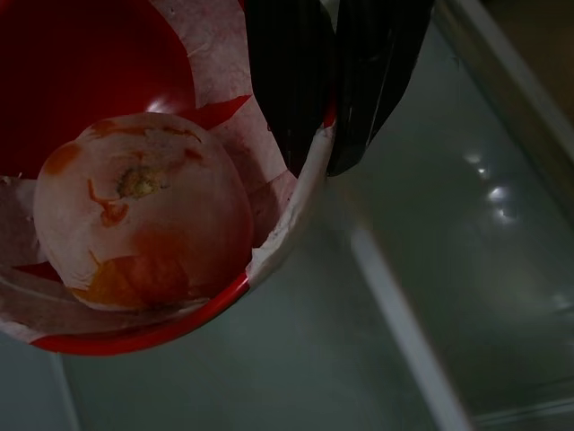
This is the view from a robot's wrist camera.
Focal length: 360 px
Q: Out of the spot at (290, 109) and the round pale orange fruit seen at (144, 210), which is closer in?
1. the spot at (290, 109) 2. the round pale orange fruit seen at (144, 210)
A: 1.
